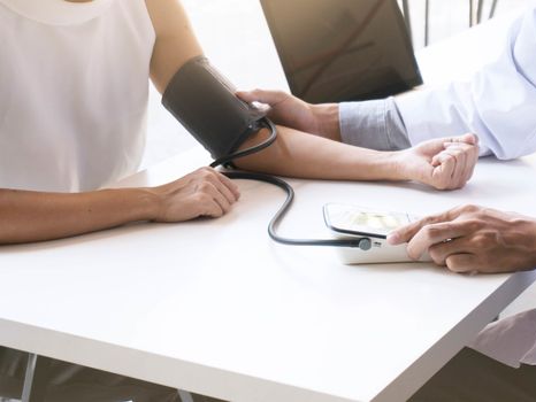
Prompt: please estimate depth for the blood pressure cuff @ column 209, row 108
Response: 1.83 m

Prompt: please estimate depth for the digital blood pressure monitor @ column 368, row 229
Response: 1.52 m

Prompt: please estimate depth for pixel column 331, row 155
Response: 1.80 m

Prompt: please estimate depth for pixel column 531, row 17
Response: 1.82 m

